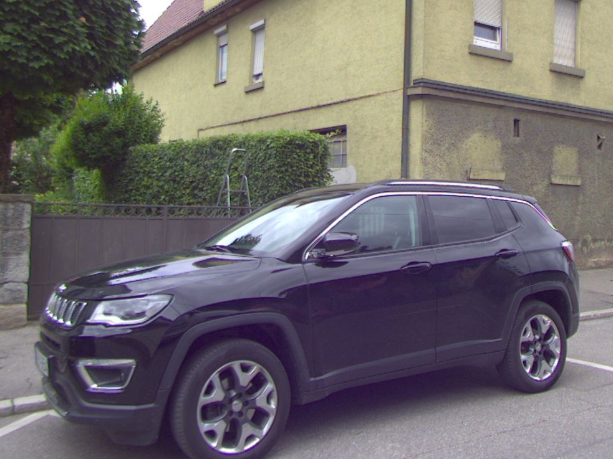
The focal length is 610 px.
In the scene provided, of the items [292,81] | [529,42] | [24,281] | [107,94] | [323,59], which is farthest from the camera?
[107,94]

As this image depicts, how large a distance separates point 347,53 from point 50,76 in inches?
208

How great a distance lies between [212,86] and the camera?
16.5 m

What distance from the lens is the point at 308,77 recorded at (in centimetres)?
1226

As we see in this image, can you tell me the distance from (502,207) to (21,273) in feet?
16.9

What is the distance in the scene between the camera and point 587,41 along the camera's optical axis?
11.8 metres

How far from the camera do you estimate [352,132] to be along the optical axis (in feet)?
36.0

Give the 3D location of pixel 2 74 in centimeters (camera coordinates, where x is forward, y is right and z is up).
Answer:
(751, -371, 183)

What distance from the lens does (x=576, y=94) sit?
11696 mm

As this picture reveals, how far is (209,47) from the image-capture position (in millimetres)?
16866

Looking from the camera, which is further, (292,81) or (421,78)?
(292,81)

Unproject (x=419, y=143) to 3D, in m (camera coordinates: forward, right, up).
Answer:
(9.61, 1.80, 1.32)

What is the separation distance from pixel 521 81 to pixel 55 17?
7707 mm

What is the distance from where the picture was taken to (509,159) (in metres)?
10.8

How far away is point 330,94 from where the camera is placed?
37.7ft

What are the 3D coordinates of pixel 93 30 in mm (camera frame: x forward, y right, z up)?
(7662, -2677, 2414)

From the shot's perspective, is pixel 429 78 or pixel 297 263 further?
pixel 429 78

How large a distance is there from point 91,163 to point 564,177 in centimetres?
1070

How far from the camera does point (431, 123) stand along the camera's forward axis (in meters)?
9.73

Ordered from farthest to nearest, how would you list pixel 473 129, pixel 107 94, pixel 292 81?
pixel 107 94 → pixel 292 81 → pixel 473 129

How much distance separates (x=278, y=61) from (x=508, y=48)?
16.7 ft

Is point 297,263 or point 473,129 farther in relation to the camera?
point 473,129

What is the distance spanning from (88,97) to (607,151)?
11.6 meters
